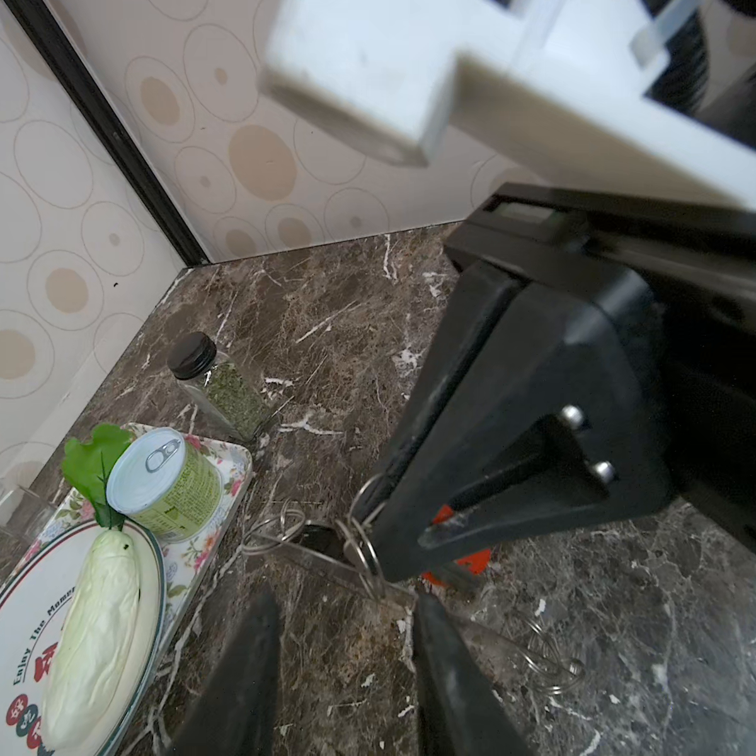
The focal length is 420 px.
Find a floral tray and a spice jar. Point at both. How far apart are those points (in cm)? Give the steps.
Floral tray: at (186, 555), depth: about 36.4 cm
Spice jar: at (232, 402), depth: about 39.3 cm
Gap in the image plane: about 12.6 cm
Depth gap = 39.3 - 36.4 = 2.9 cm
Total distance = sqrt(gap in the image plane^2 + depth gap^2) = sqrt(12.6^2 + 2.9^2) = 12.9 cm
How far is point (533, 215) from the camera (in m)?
0.11
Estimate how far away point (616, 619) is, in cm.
23.8
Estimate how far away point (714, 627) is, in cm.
22.2
